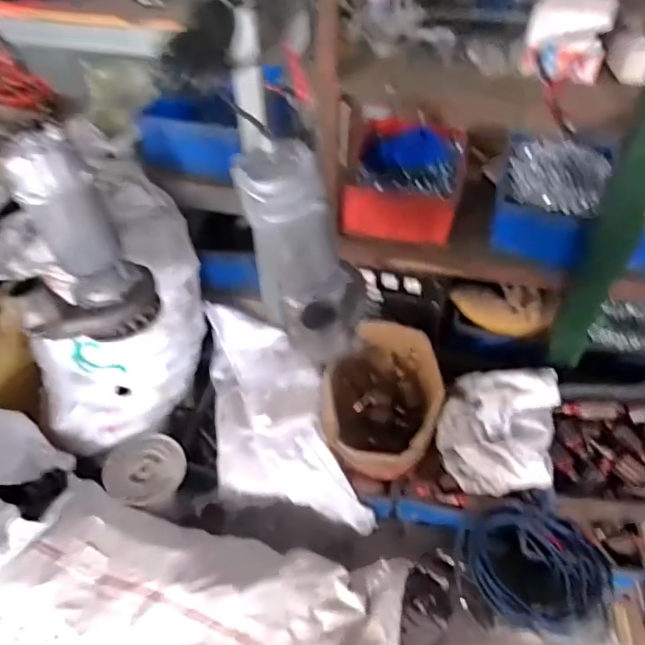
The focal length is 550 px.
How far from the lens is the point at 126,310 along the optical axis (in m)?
1.105

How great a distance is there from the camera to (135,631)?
1127 millimetres

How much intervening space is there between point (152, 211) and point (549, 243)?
0.992m

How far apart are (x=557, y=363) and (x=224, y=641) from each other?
1072 millimetres

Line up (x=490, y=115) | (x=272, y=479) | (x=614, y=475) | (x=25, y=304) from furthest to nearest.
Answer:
(x=490, y=115) → (x=272, y=479) → (x=614, y=475) → (x=25, y=304)

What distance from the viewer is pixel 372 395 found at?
1.515 metres

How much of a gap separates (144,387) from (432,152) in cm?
100.0

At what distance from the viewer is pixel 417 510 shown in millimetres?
1462

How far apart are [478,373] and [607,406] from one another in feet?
1.078

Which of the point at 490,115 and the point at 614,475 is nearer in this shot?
the point at 614,475

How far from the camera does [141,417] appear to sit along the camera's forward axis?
145.9 cm

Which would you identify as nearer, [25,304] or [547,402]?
[25,304]

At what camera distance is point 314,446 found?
4.809 feet

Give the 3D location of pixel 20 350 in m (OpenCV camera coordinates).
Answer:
(-0.829, 0.076, 1.502)

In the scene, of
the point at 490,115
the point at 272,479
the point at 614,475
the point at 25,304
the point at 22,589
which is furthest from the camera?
the point at 490,115

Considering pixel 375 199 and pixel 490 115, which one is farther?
pixel 490 115

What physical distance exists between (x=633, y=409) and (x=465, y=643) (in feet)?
2.314

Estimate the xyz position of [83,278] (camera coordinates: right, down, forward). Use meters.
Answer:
(-0.464, -0.085, 1.061)

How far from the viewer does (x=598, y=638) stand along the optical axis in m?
1.232

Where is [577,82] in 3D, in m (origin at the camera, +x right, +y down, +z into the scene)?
(0.562, -0.530, 1.203)

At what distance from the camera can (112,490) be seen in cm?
138.9

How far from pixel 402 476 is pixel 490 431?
263mm

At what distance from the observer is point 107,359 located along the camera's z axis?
1.366 m
